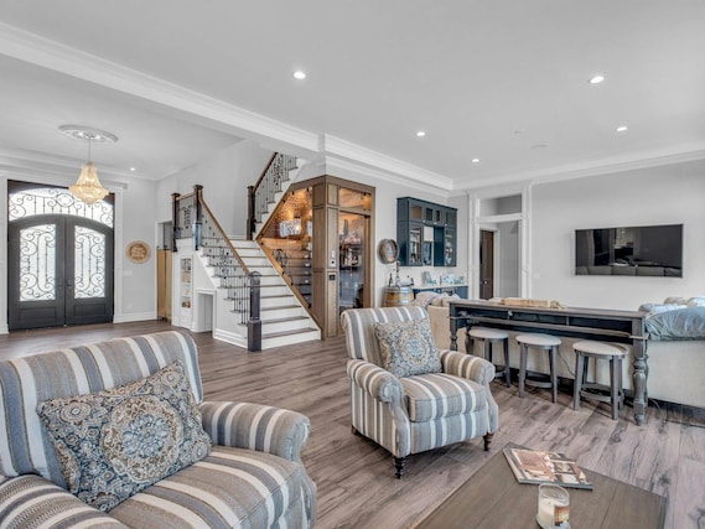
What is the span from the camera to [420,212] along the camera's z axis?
24.8 feet

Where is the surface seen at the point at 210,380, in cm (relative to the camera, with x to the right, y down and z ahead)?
(-156, 128, 408)

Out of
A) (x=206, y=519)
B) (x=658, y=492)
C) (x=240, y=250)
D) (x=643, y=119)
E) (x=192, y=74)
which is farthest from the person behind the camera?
(x=240, y=250)

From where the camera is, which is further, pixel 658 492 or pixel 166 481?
pixel 658 492

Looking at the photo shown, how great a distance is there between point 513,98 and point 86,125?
6.10 metres

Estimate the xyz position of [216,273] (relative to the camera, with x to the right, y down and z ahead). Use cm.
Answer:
(-244, 16, 668)

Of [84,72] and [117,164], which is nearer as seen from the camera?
[84,72]

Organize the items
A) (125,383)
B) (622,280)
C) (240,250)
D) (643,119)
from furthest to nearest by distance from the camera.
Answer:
(240,250), (622,280), (643,119), (125,383)

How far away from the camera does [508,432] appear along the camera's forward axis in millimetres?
2811

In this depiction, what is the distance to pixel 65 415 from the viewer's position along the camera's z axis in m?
1.31

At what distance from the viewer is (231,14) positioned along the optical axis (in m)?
2.76

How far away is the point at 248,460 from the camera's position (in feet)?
4.84

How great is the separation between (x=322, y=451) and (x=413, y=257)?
526cm

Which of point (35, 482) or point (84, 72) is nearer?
point (35, 482)

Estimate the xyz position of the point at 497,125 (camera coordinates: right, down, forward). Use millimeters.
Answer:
(1936, -1850, 4869)

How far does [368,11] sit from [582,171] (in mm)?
5388

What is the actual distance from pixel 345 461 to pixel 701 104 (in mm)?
5367

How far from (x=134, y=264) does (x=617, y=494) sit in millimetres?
9596

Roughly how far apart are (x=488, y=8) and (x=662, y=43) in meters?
1.63

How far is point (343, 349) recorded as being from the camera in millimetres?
5544

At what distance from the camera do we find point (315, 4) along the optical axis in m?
2.65

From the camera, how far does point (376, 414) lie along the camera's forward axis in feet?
8.02

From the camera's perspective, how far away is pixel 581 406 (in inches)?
130
